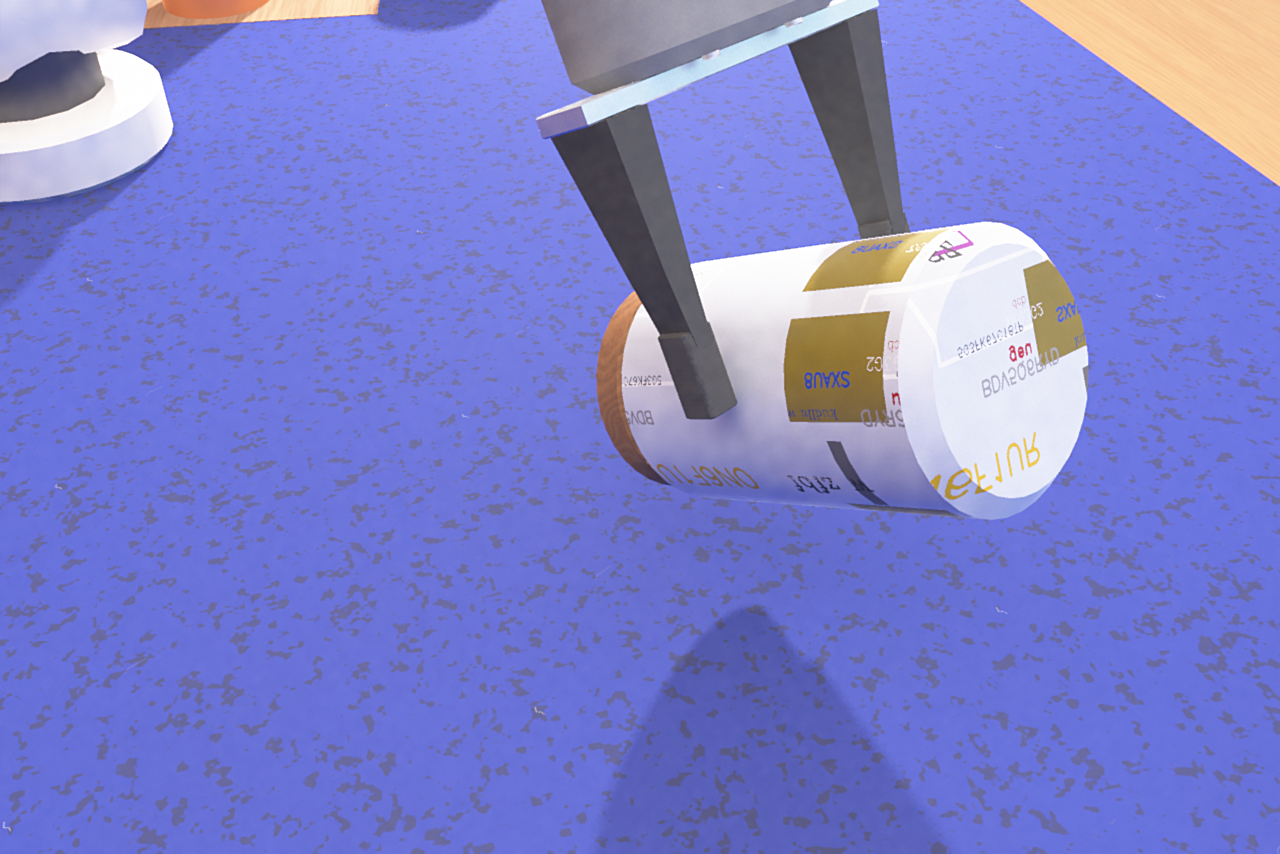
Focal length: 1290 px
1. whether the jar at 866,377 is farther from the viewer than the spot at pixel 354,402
no
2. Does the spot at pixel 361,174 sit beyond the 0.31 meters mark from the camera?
yes
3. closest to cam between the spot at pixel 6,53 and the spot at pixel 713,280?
spot at pixel 713,280
